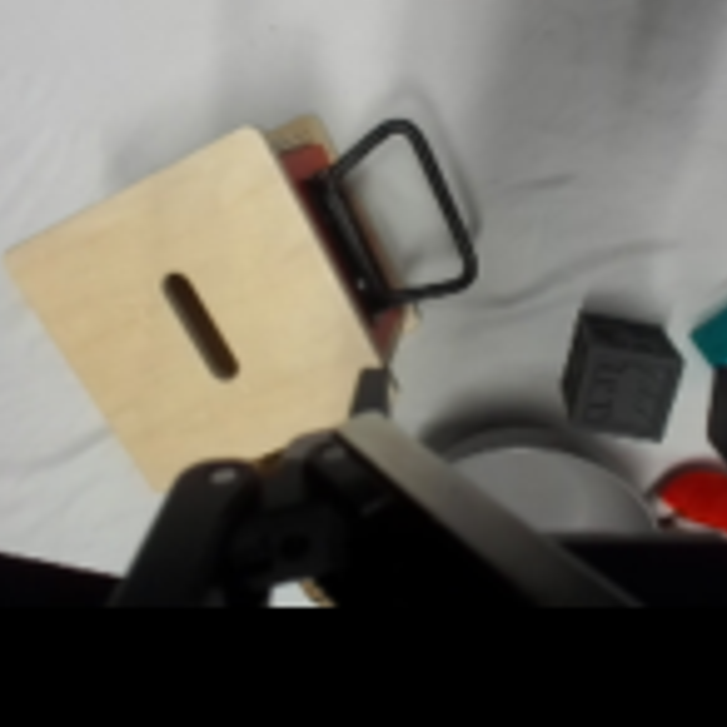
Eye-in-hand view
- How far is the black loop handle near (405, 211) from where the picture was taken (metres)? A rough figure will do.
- Approximately 0.38 metres
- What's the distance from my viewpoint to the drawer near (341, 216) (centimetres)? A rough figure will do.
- Approximately 33 centimetres
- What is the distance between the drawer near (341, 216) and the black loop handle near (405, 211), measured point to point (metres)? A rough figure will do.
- Approximately 0.07 metres
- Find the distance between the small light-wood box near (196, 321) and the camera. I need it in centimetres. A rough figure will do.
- Approximately 33 centimetres
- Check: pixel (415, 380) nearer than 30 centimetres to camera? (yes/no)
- No
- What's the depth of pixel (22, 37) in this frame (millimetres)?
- Approximately 382 millimetres
